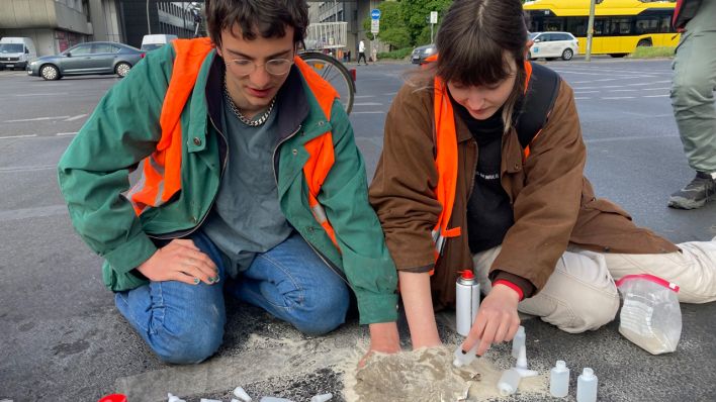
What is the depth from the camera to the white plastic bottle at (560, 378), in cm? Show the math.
Edge pixels: (561, 360), (559, 397)
Actual size across the view ≈ 12.1 cm
Size in the image = √((561 - 559)² + (397 - 360)²) = 37 px
Focal length ≈ 560 px
Distance from the camera = focal length · actual size / size in the image = 560 · 12.1 / 37 = 183.1 cm
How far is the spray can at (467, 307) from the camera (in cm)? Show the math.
Edge pixels: (467, 269), (467, 335)
Actual size across the view ≈ 23.9 cm
Size in the image = 335 - 269 = 66 px
Distance from the camera = focal length · actual size / size in the image = 560 · 23.9 / 66 = 202.8 cm
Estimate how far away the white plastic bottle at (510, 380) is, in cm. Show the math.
Edge pixels: (515, 369), (503, 394)
Actual size across the view ≈ 9.0 cm
Size in the image = √((515 - 503)² + (394 - 369)²) = 28 px
Distance from the camera = focal length · actual size / size in the image = 560 · 9.0 / 28 = 180.0 cm
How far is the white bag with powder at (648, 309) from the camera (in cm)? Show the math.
Edge pixels: (648, 274), (649, 353)
Actual size across the view ≈ 29.2 cm
Size in the image = √((649 - 648)² + (353 - 274)²) = 79 px
Distance from the camera = focal length · actual size / size in the image = 560 · 29.2 / 79 = 207.0 cm
